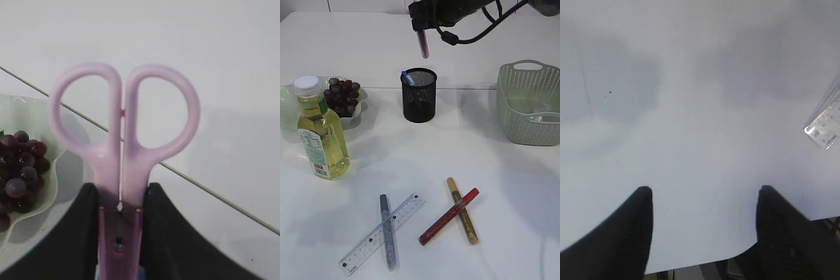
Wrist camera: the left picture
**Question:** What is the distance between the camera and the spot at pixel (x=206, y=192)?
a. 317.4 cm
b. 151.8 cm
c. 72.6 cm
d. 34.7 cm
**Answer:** d

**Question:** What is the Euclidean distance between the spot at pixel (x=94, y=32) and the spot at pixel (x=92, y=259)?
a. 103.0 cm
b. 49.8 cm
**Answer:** b

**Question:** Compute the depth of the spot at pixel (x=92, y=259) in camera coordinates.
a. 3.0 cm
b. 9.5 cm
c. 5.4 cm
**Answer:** b

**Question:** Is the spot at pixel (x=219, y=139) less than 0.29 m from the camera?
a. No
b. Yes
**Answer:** a

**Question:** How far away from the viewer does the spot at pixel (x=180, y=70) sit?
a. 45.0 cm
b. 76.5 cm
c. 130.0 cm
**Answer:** a

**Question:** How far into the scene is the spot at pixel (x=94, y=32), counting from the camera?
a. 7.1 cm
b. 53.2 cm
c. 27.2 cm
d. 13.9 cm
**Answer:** b

